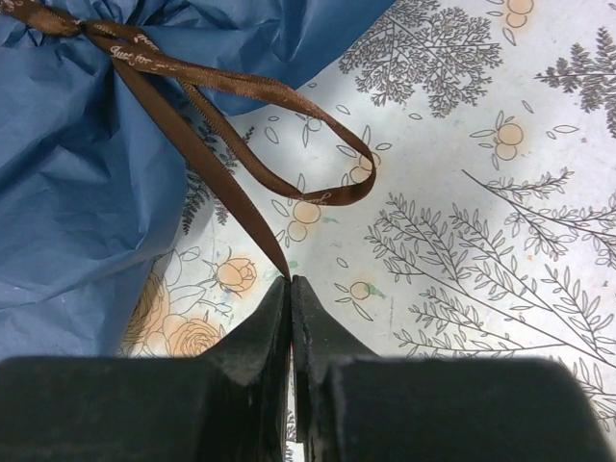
1. What's the distance to the spot at pixel (306, 95) from the camera position?
0.198 m
2. How far off is the spot at pixel (489, 41) from whoever took this picture?
0.188 m
3. How far away from the viewer does the spot at pixel (549, 141) sit?
0.179 m
4. Give me the direct distance from the spot at pixel (489, 41) to the spot at pixel (444, 266).
0.102 m
